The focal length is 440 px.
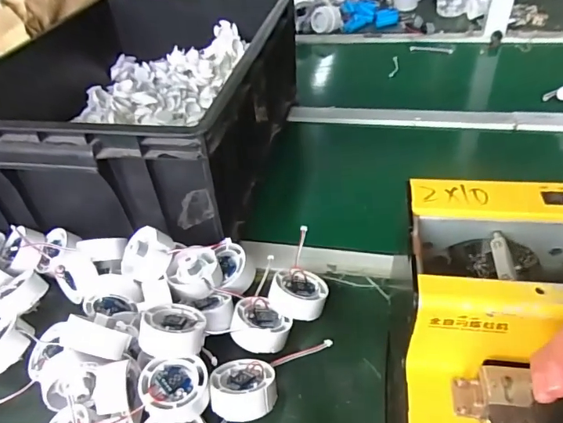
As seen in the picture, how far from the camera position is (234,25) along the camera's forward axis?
76.6 centimetres

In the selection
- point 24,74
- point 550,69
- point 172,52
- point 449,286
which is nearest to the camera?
point 449,286

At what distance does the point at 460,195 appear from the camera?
330mm

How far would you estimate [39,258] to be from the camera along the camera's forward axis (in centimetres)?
48.9

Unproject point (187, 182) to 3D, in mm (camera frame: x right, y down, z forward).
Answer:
(-98, -29, 467)

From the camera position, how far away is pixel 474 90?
100.8 centimetres

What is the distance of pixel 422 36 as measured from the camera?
3.183 ft

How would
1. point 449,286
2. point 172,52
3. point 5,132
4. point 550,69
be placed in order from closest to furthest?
1. point 449,286
2. point 5,132
3. point 172,52
4. point 550,69

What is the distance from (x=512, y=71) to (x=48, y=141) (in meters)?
0.888

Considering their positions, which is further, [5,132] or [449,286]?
[5,132]

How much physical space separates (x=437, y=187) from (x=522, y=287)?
102mm

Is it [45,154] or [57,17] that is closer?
[45,154]

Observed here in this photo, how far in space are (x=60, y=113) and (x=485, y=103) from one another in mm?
852

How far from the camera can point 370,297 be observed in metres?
0.447

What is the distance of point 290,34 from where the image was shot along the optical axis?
723mm

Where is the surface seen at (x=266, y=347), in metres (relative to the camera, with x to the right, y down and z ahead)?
(-0.013, 0.122, 0.388)

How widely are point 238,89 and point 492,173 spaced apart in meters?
0.850

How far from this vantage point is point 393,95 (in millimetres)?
1188

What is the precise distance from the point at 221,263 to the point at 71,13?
1.842 ft

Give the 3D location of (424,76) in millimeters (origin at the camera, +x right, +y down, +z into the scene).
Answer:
(352, -329, 1129)

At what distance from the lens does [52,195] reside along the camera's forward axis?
1.665 feet

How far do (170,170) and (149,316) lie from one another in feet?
0.509

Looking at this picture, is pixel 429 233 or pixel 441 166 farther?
pixel 441 166
